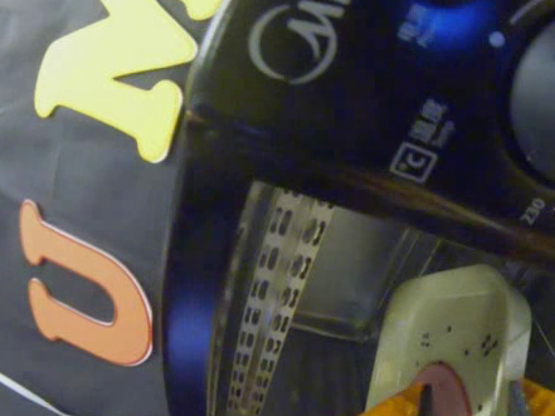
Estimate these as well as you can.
Prompt: Could you tell me how far apart point (194,20) and point (334,337) really are? Tell me briefly.
Response: Close to 445 mm.

Prompt: For the log: distance between point (325,307) and point (390,268)? Tell me briefly.
Response: About 82 mm, straight-line.

Prompt: Tell me which of point (325,307) and point (146,52) sits nearer to the lens. Tell me briefly.
Response: The nearer one is point (325,307).

Prompt: So how far is point (342,326) from point (145,363)? Tell me briefly.
Response: I get 523 mm.

Prompt: Tell me whether point (145,363) is closer to the camera than point (342,326).
Response: No

Prompt: Find the distance between point (334,337) and the camera. Tell me briefly.
Response: About 395 mm from the camera.

